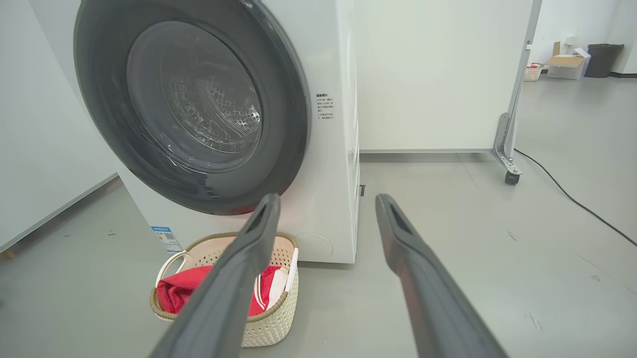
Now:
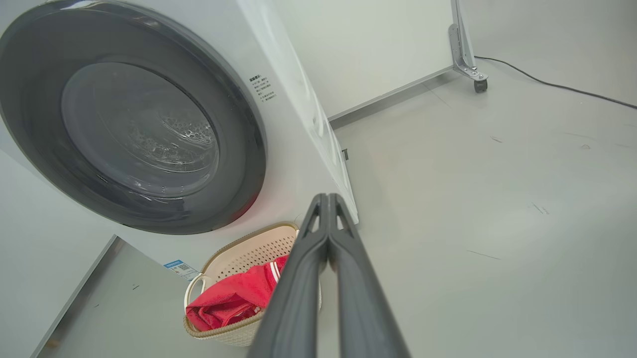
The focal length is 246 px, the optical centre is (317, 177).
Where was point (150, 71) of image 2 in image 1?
[229, 50]
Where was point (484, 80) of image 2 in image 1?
[518, 175]
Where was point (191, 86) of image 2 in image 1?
[261, 78]
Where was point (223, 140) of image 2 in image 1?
[266, 137]
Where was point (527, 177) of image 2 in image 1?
[531, 284]
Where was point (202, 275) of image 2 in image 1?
[185, 253]
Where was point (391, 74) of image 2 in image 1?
[431, 134]
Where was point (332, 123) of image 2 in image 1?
[360, 156]
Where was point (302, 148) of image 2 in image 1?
[333, 173]
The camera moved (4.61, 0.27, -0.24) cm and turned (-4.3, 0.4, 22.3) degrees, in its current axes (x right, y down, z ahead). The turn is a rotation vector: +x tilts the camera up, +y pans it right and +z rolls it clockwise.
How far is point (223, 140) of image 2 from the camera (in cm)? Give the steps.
In image 1: (266, 137)
Lens distortion: small
Without the rotation = (266, 137) rotated by (4.3, -0.4, -22.3) degrees = (249, 141)
Disparity in x = 249 − 223 = 26 px
Pixels from centre = 249 − 317 = -68 px
Depth = (focal length × move right − pixels from centre × move ahead) ÷ disparity = (246 × 4.61 − (-68) × (-0.24)) ÷ 26 = (1134.06 − 16.32) ÷ 26 = 1117.74 ÷ 26 = 43.0 cm
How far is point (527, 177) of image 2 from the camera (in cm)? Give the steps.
In image 1: (531, 284)
Lens distortion: too large to triangulate
Depth ≈ 55.2 cm
